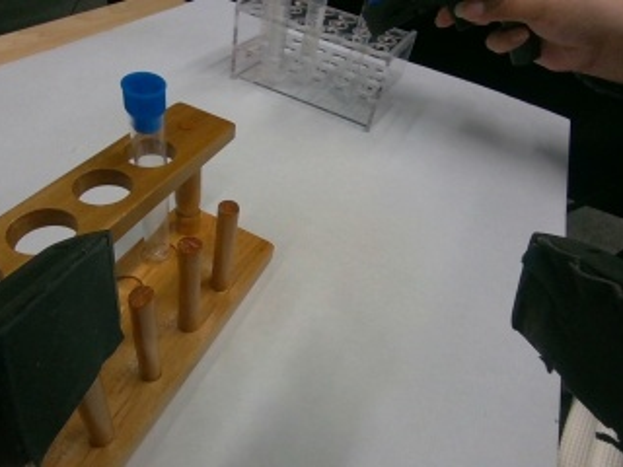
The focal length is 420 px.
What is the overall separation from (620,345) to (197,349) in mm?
168

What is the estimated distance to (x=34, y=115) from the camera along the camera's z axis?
12.64 inches

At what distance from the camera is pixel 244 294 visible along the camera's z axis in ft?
0.771

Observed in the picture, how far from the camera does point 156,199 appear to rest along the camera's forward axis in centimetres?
17.0

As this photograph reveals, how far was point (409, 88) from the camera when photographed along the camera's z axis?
1.606 feet

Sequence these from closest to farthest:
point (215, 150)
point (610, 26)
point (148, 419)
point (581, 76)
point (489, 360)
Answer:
point (148, 419)
point (215, 150)
point (489, 360)
point (610, 26)
point (581, 76)

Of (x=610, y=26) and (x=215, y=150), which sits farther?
(x=610, y=26)

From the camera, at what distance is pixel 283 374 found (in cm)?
21.3

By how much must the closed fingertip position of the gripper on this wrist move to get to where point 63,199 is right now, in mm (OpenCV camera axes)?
(-93, -20, 37)

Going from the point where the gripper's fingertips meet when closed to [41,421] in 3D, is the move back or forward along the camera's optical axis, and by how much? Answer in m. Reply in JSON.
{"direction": "back", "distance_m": 0.053}

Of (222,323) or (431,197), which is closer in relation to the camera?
(222,323)

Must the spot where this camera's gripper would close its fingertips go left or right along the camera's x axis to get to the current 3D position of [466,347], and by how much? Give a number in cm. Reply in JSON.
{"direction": "right", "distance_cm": 8.8}

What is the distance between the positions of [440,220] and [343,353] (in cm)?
14.7

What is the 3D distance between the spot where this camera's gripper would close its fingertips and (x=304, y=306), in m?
0.137

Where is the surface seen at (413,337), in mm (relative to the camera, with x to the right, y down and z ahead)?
(57, 59, 246)

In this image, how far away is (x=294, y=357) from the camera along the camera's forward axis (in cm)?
22.2

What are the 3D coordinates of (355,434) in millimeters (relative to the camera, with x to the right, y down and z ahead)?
(20, 94, 199)

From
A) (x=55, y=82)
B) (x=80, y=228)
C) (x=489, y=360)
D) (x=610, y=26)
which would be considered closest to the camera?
(x=80, y=228)

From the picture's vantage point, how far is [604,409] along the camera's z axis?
0.073m

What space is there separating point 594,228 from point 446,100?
4.048ft

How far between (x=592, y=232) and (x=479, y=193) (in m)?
1.310

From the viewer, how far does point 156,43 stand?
1.492 feet

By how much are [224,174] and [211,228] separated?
7.7cm

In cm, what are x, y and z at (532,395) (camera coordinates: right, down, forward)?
(11.7, 8.7, 23.4)

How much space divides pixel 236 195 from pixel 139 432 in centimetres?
17.6

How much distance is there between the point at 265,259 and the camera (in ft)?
0.815

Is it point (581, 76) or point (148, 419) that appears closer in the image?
point (148, 419)
